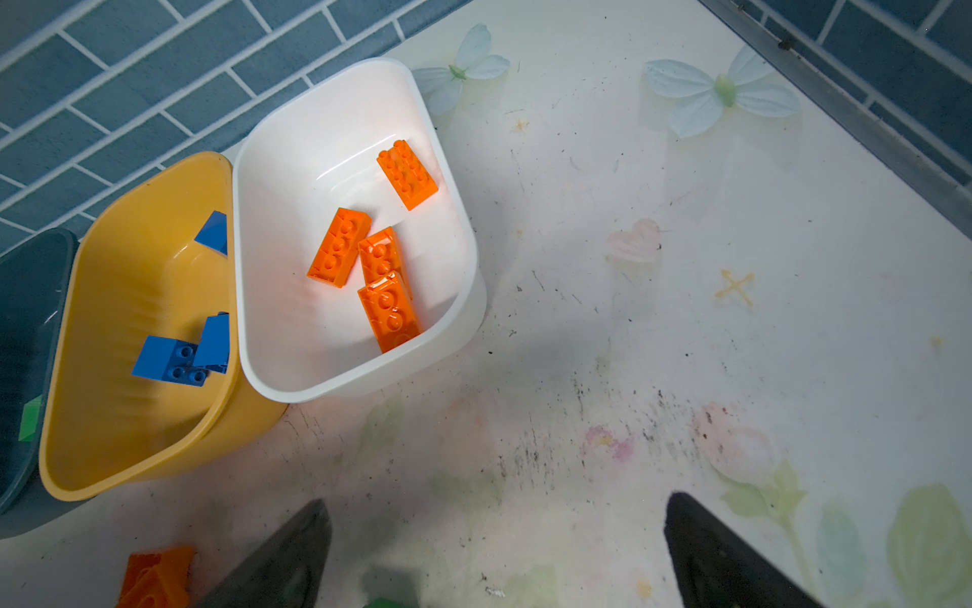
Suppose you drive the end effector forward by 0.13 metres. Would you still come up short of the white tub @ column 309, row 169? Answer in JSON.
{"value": true}

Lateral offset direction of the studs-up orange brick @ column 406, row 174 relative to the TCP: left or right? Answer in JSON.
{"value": "left"}

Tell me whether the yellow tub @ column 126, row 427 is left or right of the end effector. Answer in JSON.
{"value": "left"}

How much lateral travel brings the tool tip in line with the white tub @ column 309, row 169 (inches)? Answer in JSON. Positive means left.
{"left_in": 6.9}

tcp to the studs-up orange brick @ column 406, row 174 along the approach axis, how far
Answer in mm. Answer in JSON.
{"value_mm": 263}

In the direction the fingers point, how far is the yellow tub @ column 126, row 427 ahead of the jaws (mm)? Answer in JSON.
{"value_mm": 153}

